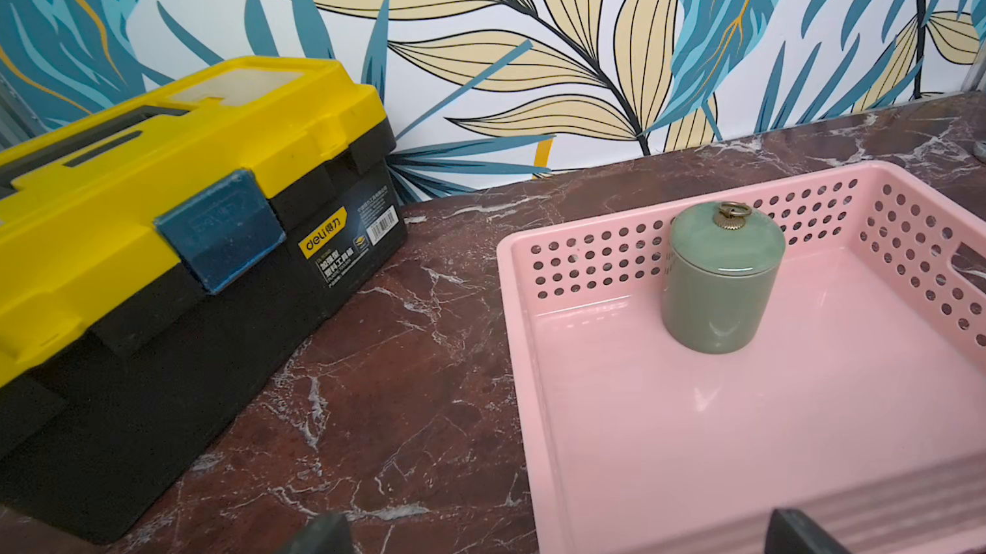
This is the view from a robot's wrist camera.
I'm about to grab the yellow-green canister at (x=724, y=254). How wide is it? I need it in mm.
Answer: 75 millimeters or so.
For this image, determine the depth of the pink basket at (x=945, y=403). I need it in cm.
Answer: Its depth is about 30.3 centimeters.
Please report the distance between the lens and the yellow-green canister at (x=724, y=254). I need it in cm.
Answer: Depth: 29.8 centimeters.
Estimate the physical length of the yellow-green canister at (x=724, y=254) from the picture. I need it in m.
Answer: Around 0.109 meters, longest side.
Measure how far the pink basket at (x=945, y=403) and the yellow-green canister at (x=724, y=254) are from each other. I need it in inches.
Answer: 7.2 inches
